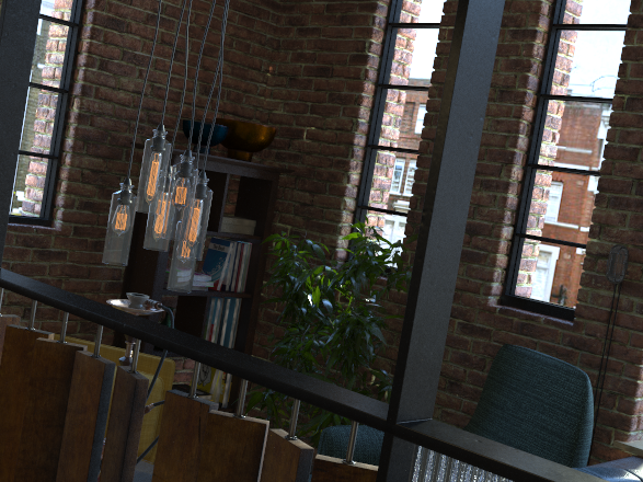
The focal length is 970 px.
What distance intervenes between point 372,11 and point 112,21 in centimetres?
128

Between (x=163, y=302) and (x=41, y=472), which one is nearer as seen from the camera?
(x=41, y=472)

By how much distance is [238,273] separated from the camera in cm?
492

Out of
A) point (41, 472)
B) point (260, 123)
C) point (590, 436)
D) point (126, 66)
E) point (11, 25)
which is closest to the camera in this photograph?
point (41, 472)

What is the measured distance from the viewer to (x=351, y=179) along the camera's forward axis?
15.9 feet

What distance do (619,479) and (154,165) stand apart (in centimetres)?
182

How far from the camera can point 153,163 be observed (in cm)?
285

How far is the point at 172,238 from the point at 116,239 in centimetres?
23

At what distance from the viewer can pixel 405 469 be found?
807 mm

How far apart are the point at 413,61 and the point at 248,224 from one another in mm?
1161

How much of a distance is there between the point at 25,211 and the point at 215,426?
3747 mm

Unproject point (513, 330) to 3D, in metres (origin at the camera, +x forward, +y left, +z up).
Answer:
(4.14, -0.82, -0.38)

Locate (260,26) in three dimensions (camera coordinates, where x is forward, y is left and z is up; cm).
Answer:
(514, 33, 114)

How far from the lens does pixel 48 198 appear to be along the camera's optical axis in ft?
14.8

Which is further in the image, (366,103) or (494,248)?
(366,103)

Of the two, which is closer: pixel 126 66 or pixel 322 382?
pixel 322 382

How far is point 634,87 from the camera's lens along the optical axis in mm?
3847

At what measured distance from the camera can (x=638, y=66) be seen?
151 inches

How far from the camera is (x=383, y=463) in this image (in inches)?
31.1

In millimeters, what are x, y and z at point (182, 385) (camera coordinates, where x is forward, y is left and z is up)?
(4954, 712, -738)

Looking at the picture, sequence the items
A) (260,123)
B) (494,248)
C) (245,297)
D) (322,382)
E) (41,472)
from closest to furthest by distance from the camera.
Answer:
(322,382) < (41,472) < (494,248) < (245,297) < (260,123)

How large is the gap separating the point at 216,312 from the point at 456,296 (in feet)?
4.08

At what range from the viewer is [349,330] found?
159 inches
